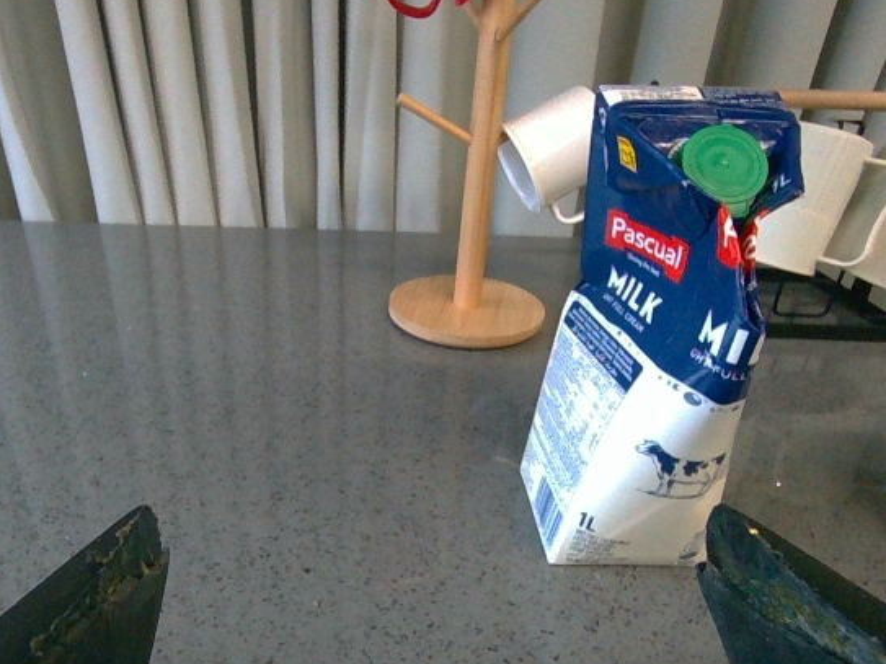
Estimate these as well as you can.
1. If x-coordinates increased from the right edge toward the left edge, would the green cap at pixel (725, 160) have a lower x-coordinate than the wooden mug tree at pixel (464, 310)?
yes
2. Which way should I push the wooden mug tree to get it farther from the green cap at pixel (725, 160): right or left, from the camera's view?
left
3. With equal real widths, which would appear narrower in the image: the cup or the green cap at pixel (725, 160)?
the cup
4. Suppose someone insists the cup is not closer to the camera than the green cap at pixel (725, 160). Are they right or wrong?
right
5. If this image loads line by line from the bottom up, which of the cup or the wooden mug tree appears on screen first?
the wooden mug tree
